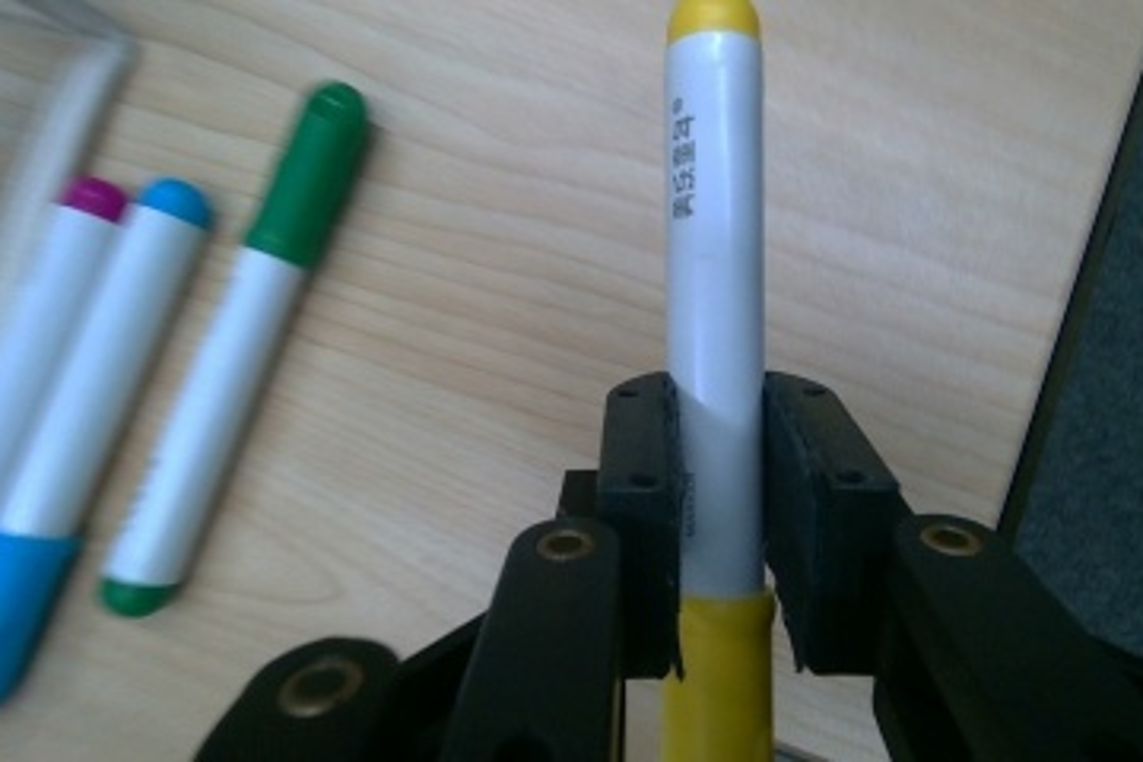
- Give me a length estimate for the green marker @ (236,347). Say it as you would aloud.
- thirteen centimetres
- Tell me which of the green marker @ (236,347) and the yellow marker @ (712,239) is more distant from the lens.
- the green marker
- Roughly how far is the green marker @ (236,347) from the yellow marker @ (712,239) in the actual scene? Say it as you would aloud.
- twelve centimetres
